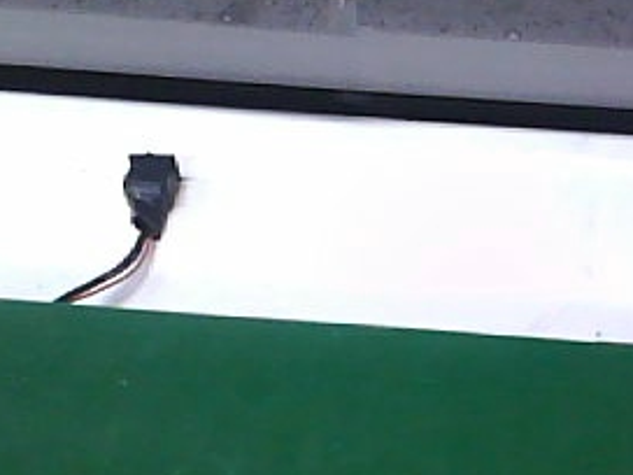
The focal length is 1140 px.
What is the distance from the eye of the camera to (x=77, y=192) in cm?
52.8

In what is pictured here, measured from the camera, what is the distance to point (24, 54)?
568 mm

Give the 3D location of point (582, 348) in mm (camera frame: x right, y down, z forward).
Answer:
(84, 35, 355)

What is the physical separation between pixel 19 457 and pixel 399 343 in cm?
11.9

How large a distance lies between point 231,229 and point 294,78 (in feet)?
0.280

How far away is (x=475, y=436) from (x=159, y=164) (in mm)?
227

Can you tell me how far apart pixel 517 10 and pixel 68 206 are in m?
0.212

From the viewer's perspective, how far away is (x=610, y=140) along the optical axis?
515mm

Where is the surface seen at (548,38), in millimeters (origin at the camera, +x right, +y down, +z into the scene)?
(97, -83, 478)

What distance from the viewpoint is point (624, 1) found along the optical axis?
17.95 inches

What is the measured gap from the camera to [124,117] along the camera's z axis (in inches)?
21.98

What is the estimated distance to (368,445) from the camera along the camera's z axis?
1.121 feet

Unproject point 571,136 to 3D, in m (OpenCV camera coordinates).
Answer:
(0.117, -0.047, 0.520)

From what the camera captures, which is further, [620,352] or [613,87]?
[613,87]

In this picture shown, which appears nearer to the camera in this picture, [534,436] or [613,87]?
[534,436]

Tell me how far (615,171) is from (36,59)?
0.908 ft

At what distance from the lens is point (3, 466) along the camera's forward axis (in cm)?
35.2

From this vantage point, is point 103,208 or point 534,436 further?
point 103,208

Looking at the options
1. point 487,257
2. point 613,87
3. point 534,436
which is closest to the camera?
point 534,436

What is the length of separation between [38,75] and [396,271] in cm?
21.3

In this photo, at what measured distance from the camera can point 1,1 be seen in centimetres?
52.8

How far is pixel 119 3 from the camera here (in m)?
0.514

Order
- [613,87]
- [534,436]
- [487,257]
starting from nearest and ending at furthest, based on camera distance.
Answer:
[534,436], [487,257], [613,87]
